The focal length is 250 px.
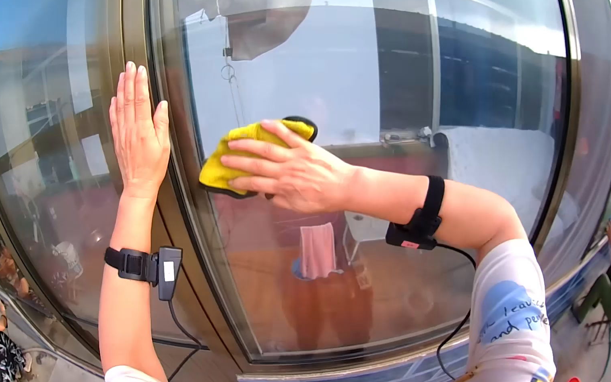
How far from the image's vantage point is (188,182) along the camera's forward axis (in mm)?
350

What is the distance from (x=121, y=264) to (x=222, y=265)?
23.8 cm

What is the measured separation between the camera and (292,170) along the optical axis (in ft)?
0.974

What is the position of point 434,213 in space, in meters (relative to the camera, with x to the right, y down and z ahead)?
(0.148, 0.025, 0.256)

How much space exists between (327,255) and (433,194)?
1.173 m

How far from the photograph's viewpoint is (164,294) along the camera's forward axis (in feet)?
0.820

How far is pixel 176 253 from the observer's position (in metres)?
0.269

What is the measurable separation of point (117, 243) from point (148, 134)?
13.4 cm

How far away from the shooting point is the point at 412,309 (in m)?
1.306

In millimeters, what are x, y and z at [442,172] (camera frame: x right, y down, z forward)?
(976, -126, 1575)

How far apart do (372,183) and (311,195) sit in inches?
2.95

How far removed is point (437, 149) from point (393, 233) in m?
1.535

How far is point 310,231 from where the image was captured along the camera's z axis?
128.6 centimetres

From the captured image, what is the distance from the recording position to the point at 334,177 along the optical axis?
0.293 meters

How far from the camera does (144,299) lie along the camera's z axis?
0.229 m

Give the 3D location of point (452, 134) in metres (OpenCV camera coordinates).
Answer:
(1.071, -0.401, 1.539)

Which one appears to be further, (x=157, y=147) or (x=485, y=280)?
(x=157, y=147)

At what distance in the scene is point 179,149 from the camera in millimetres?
322

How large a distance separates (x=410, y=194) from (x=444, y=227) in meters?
0.058
